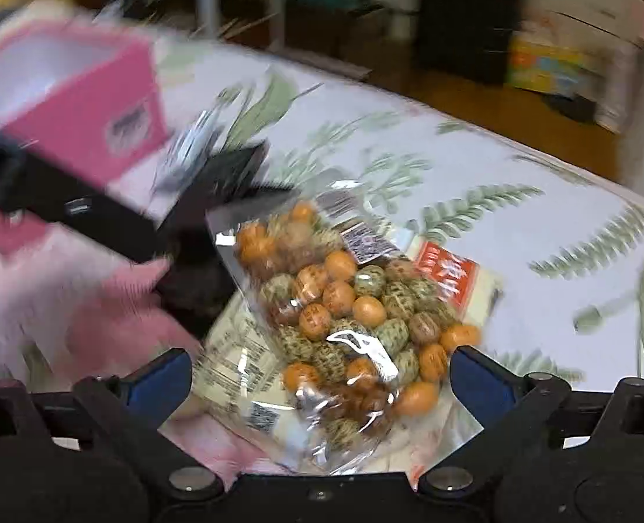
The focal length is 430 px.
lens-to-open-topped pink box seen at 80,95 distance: 29 centimetres
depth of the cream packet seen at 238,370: 21 centimetres
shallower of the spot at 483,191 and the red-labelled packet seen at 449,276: The red-labelled packet seen at 449,276
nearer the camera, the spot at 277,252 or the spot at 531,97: The spot at 277,252
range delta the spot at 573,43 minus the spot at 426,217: 95 centimetres
